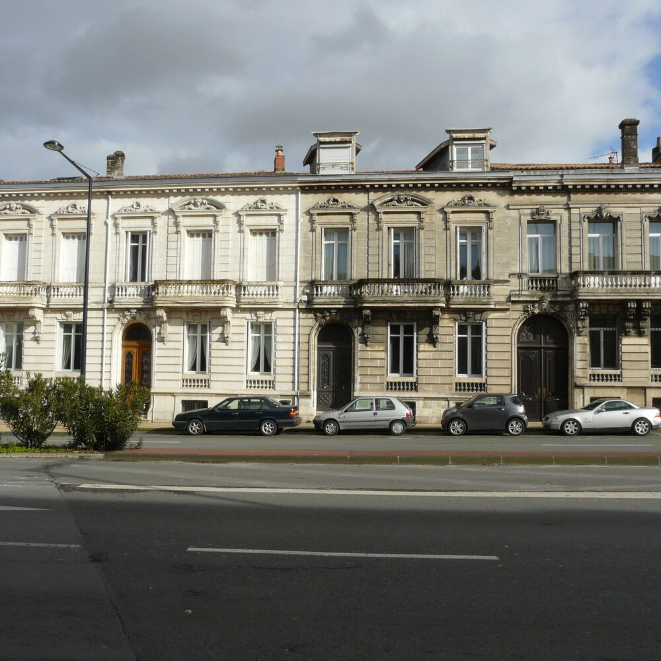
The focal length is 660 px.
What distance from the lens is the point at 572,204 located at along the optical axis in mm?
27109

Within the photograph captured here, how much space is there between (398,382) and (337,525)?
1951cm

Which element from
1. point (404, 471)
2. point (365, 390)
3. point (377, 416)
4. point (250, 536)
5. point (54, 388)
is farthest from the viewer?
point (365, 390)

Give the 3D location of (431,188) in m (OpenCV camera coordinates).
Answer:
(4.24, -5.96, 27.64)

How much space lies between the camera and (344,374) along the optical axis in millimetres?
28031

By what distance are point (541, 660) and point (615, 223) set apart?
25.8m

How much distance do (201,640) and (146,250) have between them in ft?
86.1

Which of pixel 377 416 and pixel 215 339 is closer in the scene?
pixel 377 416

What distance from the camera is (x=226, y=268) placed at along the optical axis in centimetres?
2841

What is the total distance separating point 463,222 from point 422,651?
2451 centimetres

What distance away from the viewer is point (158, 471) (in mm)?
13078

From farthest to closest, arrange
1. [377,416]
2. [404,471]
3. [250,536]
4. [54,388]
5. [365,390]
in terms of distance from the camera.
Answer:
1. [365,390]
2. [377,416]
3. [54,388]
4. [404,471]
5. [250,536]

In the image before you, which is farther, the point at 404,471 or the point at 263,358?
the point at 263,358

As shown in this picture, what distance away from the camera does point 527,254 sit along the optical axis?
89.8 ft

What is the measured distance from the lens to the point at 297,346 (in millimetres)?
27828

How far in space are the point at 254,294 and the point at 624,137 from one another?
17171mm

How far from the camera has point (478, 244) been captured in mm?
27672

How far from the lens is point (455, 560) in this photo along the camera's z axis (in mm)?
6605

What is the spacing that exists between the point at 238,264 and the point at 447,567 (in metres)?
23.2

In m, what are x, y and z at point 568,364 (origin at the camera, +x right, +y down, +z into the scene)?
(9.75, 1.40, 26.97)

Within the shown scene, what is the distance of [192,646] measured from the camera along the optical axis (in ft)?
15.1

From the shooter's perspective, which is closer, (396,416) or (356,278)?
(396,416)

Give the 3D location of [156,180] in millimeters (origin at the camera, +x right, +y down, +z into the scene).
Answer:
(-7624, -6578, 28875)
